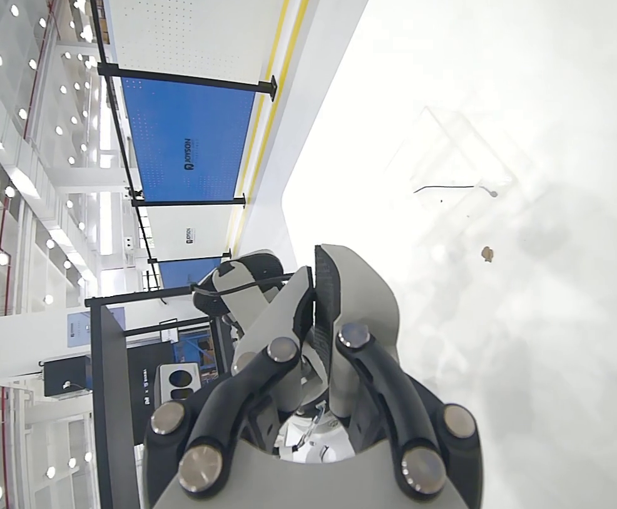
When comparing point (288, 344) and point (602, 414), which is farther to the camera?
point (602, 414)

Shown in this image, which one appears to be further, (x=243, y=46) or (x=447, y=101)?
(x=243, y=46)

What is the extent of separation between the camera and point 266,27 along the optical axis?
153.9 cm

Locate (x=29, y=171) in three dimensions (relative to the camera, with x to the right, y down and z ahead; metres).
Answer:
(-3.258, -0.950, 3.504)

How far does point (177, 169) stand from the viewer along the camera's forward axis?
245.3 cm

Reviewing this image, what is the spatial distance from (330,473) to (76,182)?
527.9cm

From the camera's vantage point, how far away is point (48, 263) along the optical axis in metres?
4.112

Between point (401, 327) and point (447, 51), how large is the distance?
1.057 ft

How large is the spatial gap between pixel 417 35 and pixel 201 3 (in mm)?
1579

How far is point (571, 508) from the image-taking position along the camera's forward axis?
213 millimetres

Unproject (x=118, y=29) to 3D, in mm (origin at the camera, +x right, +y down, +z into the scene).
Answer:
(-924, -1084, 1406)

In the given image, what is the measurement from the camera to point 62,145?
14.570ft

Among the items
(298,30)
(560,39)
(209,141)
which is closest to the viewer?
(560,39)

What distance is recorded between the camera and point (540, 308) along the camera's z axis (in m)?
0.228

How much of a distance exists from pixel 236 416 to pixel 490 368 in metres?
0.288

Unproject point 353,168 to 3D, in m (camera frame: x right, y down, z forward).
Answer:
(0.070, -0.131, 0.464)

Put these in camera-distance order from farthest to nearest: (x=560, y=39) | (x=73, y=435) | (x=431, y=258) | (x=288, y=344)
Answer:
(x=73, y=435) > (x=431, y=258) > (x=560, y=39) > (x=288, y=344)

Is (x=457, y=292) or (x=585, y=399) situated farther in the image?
(x=457, y=292)

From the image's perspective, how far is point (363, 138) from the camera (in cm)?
43.3

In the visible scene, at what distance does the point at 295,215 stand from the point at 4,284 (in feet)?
14.208

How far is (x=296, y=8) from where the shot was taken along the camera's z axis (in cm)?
150.4

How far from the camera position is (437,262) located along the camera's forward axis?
32.7cm

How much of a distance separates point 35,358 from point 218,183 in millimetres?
1991
